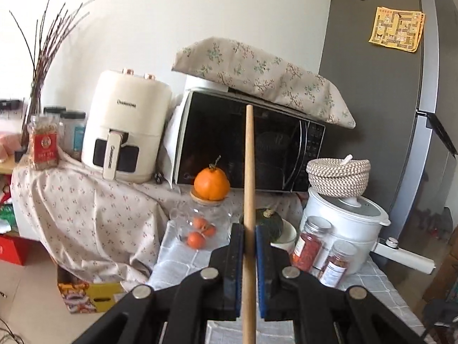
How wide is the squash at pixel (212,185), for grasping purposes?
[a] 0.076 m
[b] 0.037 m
a
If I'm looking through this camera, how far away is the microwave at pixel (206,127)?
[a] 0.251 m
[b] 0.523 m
b
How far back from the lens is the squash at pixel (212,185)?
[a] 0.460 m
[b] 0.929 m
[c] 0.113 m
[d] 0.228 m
a
